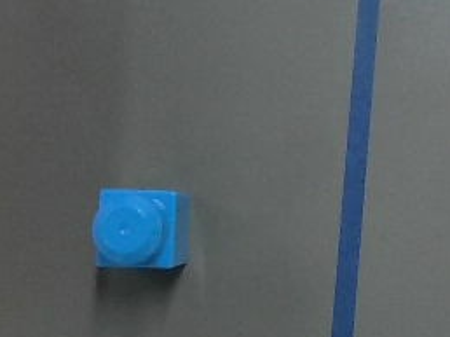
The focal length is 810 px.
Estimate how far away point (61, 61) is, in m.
0.372
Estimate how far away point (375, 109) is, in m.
0.374
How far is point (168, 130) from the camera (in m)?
0.370
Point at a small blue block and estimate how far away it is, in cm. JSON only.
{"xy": [142, 226], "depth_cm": 31.0}
